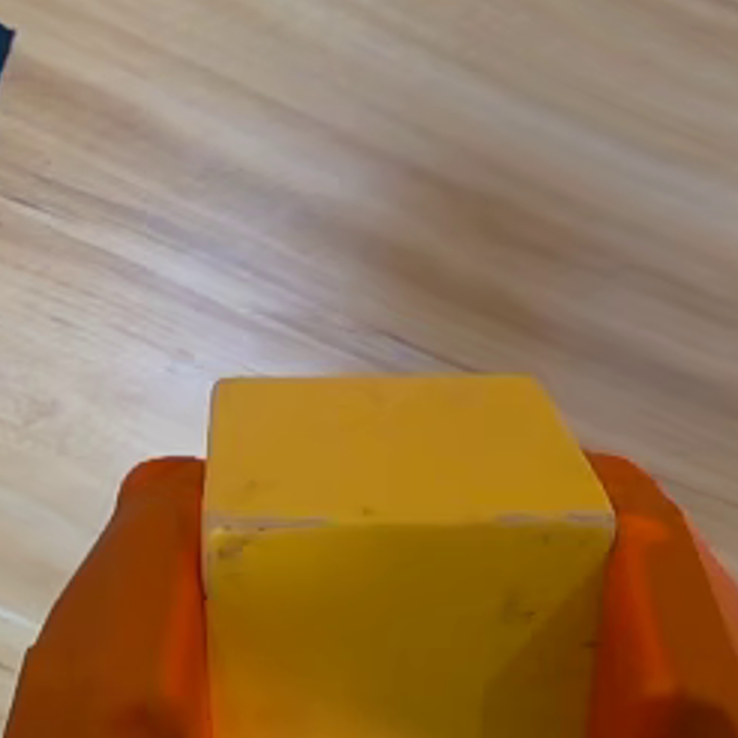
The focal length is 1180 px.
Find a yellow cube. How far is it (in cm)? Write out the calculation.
Position in the image: (409, 529)
Opposite edges: (205, 584), (601, 579)
Size in pixels = sqrt((601 - 205)^2 + (584 - 579)^2) = 396 px
Physical size ≈ 4.2 cm
Depth = focal length * physical size / size in pixels = 1180 * 4.2 / 396 = 12.5 cm
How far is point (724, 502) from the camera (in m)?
0.272
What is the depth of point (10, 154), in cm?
26.2
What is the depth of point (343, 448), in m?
0.134
